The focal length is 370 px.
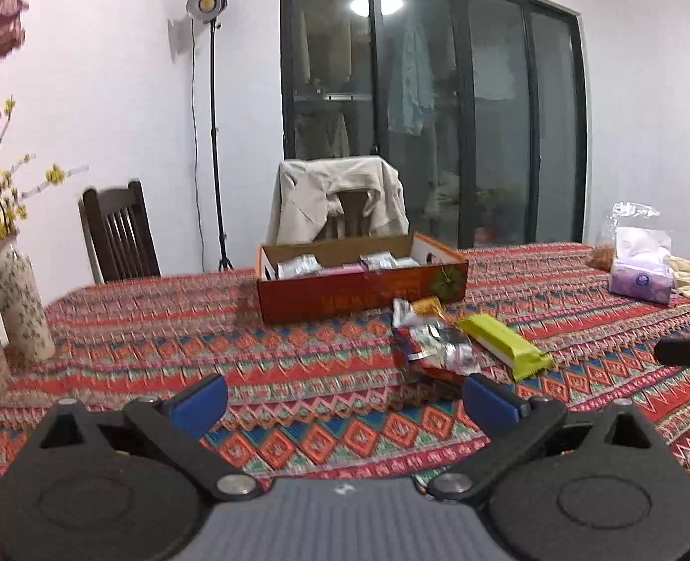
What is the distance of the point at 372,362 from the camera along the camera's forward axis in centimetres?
42.5

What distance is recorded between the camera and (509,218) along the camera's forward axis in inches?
97.21

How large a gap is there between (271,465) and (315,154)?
2.107 m

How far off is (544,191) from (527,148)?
365 millimetres

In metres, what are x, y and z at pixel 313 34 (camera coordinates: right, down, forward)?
(-0.195, -1.505, 1.897)

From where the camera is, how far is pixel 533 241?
251.3cm

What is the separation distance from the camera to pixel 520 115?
7.345 ft

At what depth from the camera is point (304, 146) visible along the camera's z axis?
7.009 ft

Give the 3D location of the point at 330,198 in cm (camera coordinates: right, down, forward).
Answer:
(-5.7, -32.3, 144.3)

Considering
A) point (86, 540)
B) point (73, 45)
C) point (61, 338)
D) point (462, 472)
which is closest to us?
point (86, 540)

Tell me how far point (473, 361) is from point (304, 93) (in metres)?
2.093

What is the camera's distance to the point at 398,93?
6.872 feet

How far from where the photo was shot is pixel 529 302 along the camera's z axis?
1.855 ft

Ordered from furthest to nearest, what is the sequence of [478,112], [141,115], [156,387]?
[478,112], [141,115], [156,387]

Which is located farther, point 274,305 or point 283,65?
point 283,65

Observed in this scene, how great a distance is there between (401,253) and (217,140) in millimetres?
1453

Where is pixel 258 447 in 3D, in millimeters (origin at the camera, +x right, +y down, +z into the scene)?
(-75, 144, 291)

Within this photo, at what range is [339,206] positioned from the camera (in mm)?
1458

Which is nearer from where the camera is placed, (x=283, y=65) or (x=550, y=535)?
(x=550, y=535)

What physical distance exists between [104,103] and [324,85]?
4.823 feet

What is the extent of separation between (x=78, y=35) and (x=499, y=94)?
244.0 cm

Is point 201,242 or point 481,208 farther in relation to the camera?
point 481,208

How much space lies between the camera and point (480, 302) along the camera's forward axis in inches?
22.69
